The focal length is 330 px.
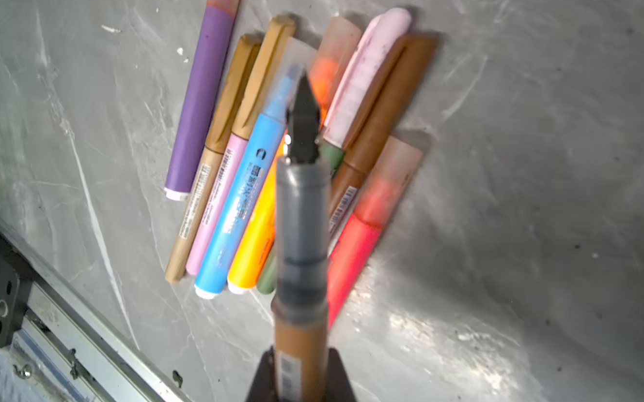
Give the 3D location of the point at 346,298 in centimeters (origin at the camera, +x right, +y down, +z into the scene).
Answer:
(1.1, 4.3, 16.1)

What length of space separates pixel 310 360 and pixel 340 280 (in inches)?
3.09

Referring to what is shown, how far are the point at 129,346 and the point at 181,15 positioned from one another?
0.662ft

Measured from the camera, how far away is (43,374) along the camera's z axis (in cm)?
24.2

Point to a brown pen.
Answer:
(302, 328)

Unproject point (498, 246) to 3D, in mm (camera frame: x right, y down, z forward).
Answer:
(70, 17, 138)

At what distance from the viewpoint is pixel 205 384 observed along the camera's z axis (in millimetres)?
196

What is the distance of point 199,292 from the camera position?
0.574 feet

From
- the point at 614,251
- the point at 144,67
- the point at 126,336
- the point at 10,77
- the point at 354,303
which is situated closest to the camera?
the point at 614,251

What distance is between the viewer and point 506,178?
0.14m

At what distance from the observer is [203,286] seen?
0.17 metres

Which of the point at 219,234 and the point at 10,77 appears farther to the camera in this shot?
the point at 10,77

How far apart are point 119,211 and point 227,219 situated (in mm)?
97

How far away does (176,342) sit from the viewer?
20.1 cm

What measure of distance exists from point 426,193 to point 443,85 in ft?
0.14

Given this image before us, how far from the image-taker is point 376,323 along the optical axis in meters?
0.16

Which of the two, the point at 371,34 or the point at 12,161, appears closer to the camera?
the point at 371,34

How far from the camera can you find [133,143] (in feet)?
0.65
